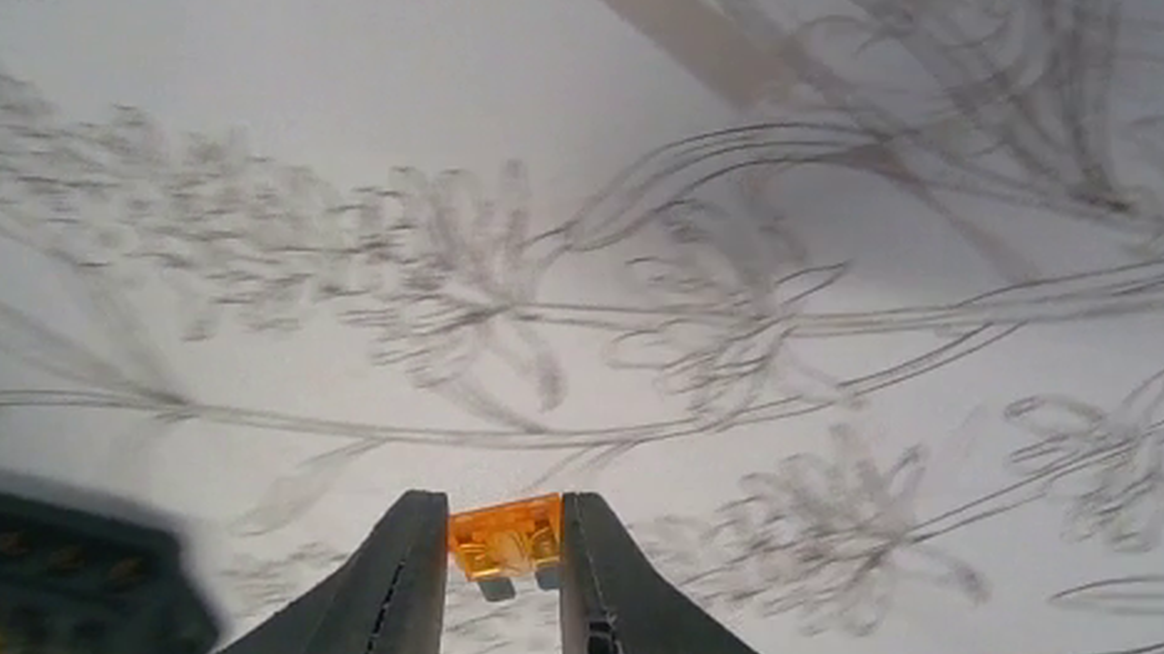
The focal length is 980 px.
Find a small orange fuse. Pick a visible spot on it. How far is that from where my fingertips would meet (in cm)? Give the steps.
Where the fingertips would meet: pixel (475, 517), depth ≈ 14.9 cm
Small orange fuse: pixel (501, 540), depth ≈ 14.7 cm
Forward = object depth - fingertip depth = 14.7 - 14.9 = -0.2 cm
Right of the fingertips ≈ 0.4 cm
Down from the fingertips ≈ 0.3 cm
Straight-line distance = √(forward² + right² + down²) = √((-0.2)² + 0.4² + 0.3²) = 0.5 cm
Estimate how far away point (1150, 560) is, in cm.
19.1
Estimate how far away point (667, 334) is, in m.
0.194
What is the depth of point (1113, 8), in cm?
15.9
